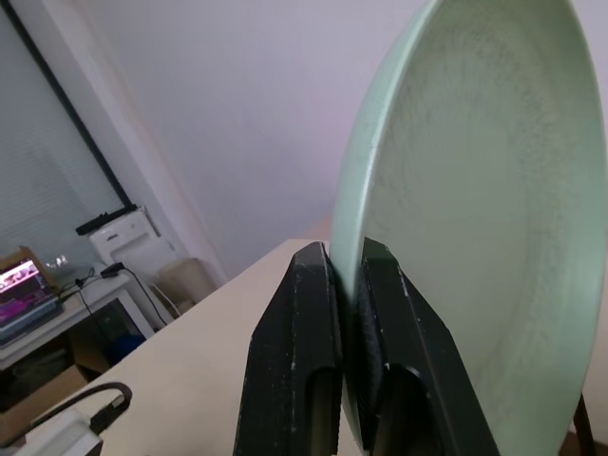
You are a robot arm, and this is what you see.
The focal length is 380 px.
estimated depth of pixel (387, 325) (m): 0.064
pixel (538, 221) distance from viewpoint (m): 0.180
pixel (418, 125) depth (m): 0.114
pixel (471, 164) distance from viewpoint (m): 0.137
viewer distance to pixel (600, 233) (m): 0.181
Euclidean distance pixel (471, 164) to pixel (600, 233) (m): 0.098
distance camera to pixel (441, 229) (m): 0.126
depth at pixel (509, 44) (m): 0.138
